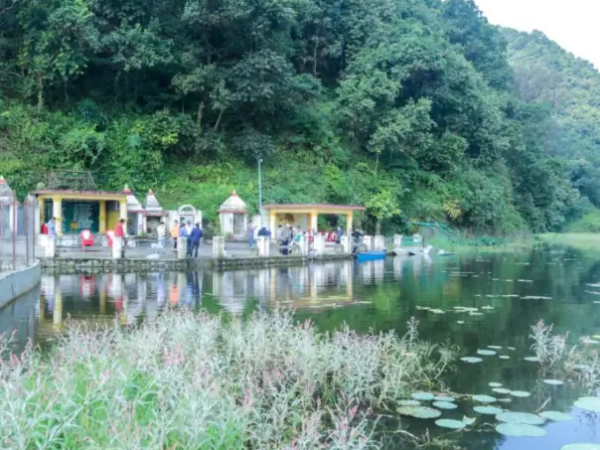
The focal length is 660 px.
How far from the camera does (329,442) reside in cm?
561

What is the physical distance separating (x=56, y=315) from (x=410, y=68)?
3792cm

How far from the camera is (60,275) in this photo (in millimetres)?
20385

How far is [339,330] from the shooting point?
34.6 ft

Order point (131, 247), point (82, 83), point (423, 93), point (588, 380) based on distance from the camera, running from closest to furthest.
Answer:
1. point (588, 380)
2. point (131, 247)
3. point (82, 83)
4. point (423, 93)

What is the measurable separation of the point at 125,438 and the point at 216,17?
36421 millimetres

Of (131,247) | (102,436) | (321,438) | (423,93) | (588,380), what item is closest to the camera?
(102,436)

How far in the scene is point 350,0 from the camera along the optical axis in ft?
167

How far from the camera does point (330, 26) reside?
162 feet

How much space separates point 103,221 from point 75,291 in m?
19.4

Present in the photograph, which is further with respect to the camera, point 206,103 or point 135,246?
point 206,103

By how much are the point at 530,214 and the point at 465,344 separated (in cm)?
5452

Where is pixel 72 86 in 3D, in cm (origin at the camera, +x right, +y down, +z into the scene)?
(-1390, -843, 3941)

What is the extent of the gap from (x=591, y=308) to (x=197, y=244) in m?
13.8

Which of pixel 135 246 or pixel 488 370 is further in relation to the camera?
pixel 135 246

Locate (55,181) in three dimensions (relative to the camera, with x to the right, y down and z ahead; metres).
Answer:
(-12.73, -2.27, 33.57)

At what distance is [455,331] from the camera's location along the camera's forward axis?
11.2 meters

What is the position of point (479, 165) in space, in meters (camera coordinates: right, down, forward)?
(14.40, -4.80, 53.89)

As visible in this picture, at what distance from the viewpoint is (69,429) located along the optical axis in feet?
13.1

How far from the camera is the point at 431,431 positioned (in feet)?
19.8

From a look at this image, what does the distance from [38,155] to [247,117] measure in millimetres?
13393

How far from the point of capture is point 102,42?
3514 cm

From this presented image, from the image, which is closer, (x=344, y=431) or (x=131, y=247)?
(x=344, y=431)
